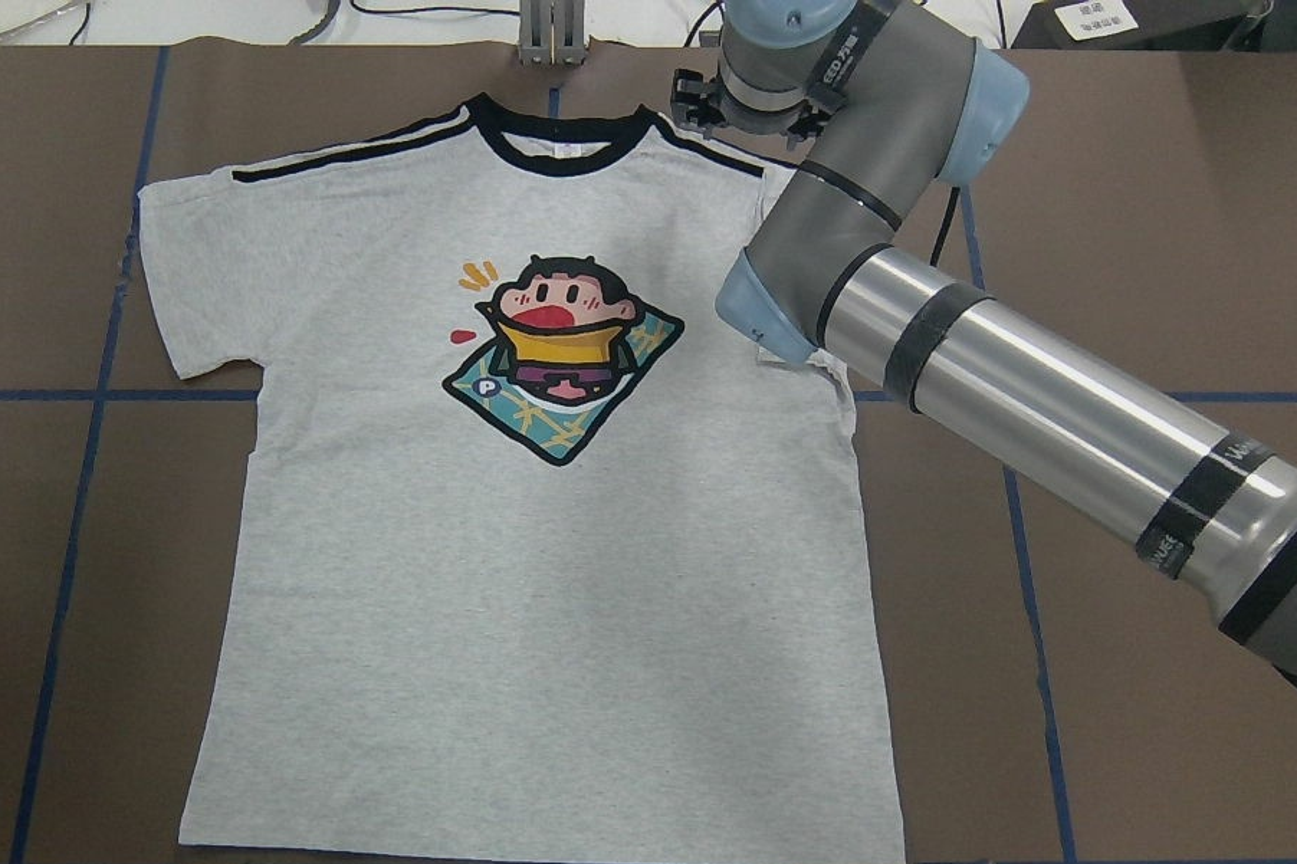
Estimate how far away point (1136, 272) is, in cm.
95.0
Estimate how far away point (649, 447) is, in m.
0.88
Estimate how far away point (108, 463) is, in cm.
86.7
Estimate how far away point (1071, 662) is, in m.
0.82
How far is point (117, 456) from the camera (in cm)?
87.1
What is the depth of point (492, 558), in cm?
84.4
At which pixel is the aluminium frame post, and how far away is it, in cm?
(551, 32), 99.2 cm
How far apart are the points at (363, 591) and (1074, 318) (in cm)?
69.3
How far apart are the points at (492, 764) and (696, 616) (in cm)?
20.3
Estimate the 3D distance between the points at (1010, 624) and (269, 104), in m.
0.86
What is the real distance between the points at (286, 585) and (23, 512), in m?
0.24
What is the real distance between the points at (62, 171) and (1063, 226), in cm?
97.3
